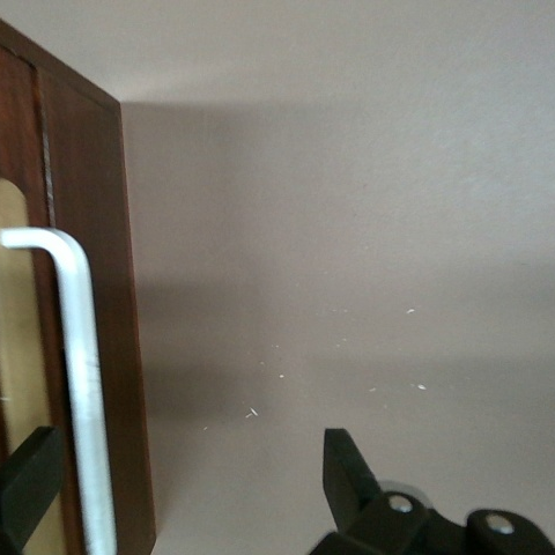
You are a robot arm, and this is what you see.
What left/right and up/down correction puts the white bar handle at <68, 254> dead ahead of the jaws (centimetres)?
=> left by 5.0cm; up by 7.2cm
How far is the white bar handle at <68, 254> in front of your fingers, counting only the gripper's forward direction (centimetres)?
=> about 2.2cm
